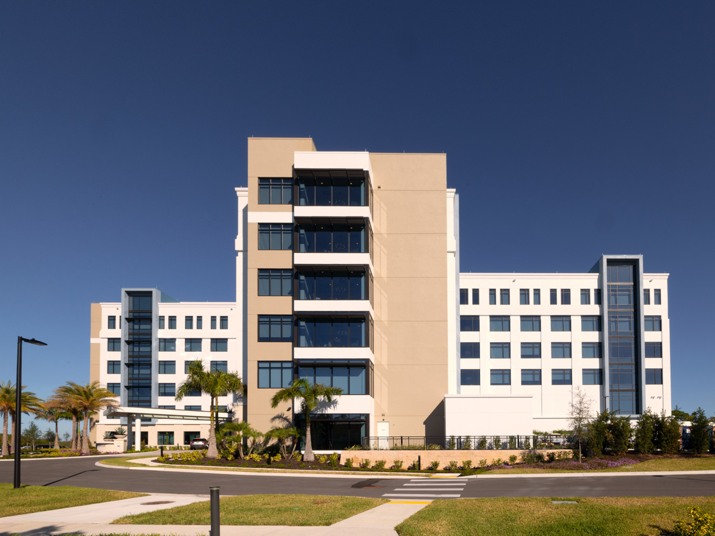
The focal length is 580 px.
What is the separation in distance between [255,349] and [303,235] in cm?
885

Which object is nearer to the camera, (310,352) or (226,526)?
(226,526)

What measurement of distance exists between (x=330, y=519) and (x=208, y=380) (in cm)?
2597

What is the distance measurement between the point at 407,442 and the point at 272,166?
2221 centimetres

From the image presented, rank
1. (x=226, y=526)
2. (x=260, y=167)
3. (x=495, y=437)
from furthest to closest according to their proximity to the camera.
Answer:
(x=260, y=167)
(x=495, y=437)
(x=226, y=526)

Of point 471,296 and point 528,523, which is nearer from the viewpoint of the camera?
point 528,523

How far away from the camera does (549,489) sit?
22.3 m

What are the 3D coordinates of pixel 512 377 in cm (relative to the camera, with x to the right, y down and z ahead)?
(1791, 1266, 6728)

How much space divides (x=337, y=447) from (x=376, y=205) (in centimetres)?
1806

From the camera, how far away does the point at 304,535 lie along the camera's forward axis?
12929 mm

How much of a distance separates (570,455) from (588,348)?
37410mm

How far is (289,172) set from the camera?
43058 millimetres

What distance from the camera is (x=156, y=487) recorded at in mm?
24639

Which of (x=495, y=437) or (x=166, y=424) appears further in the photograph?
(x=166, y=424)

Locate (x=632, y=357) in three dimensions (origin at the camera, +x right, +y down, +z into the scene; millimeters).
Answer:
(31322, 10192, 66275)

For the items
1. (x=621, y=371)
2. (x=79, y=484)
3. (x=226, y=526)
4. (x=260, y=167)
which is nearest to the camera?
(x=226, y=526)

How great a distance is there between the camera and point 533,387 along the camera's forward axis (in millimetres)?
66834

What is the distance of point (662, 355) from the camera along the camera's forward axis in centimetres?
6619

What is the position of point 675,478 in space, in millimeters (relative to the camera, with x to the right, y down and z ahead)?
(14173, 9392, 26005)

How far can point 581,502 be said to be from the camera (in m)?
17.8

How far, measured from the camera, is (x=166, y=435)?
243ft

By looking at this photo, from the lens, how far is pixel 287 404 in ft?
134

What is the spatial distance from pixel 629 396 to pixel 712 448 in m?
29.4
